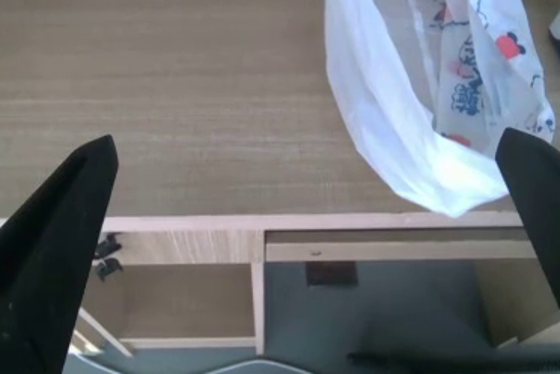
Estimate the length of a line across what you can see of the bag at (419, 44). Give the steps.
Real size ~ 20.0 cm
Edges: (328, 72), (524, 14)
Size in the image = sqrt((524 - 328)**2 + (72 - 14)**2) = 204 px
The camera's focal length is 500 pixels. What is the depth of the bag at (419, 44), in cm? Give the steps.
Depth = focal length * real size / size in the image = 500 * 20.0 / 204 = 49.0 cm
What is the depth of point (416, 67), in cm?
52.4
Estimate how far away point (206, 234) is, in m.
0.50
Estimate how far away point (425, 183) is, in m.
0.38
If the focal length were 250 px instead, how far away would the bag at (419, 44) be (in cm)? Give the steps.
Depth = focal length * real size / size in the image = 250 * 20.0 / 204 = 24.5 cm
